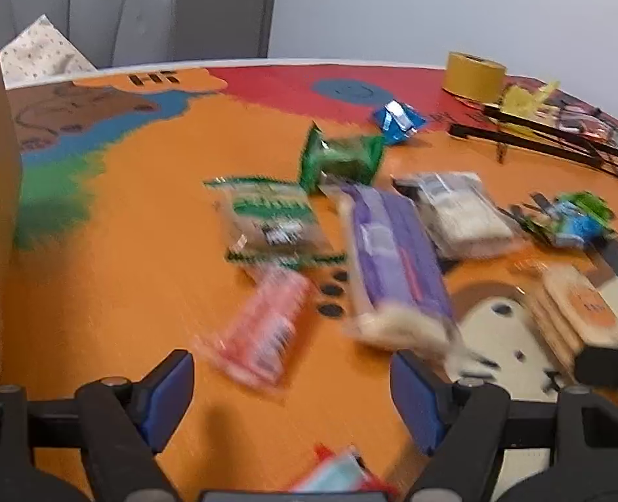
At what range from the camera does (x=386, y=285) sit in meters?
0.216

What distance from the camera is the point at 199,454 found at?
16.4 centimetres

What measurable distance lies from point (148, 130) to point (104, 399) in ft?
1.080

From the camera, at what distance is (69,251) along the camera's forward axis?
0.799ft

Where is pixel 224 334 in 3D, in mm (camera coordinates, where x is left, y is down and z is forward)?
(34, 34, 195)

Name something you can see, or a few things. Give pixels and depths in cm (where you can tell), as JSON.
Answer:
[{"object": "orange cartoon table mat", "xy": [142, 278], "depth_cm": 23.5}, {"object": "grey chair", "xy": [76, 2], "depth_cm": 87.3}, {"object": "yellow tape roll", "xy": [474, 75], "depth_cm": 56.7}, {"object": "black wire rack", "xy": [561, 140]}]

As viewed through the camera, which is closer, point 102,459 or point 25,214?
point 102,459

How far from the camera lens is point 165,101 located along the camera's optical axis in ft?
1.422

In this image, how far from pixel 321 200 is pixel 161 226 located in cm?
10.7

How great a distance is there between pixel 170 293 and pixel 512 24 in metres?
1.026

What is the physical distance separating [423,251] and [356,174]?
0.312ft

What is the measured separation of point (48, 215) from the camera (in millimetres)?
265

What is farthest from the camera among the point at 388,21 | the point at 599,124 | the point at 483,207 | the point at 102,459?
the point at 388,21

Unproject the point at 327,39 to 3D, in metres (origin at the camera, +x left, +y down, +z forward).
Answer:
(-0.069, -0.745, 1.615)

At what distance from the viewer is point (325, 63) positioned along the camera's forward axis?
621mm

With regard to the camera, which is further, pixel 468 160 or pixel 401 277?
pixel 468 160

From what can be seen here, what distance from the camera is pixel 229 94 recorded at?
46.6 centimetres

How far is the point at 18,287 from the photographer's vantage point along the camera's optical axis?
214 millimetres
